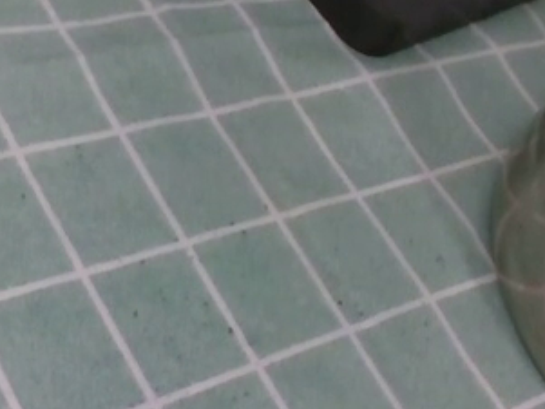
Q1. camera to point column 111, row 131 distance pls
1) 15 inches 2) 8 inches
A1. 1

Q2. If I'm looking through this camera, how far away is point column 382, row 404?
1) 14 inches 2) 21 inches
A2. 1

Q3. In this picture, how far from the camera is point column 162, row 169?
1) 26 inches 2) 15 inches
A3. 2

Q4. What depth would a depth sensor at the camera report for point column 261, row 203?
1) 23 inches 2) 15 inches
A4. 2

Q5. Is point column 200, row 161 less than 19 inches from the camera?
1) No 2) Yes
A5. 2

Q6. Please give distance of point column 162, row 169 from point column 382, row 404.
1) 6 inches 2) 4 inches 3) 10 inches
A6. 2

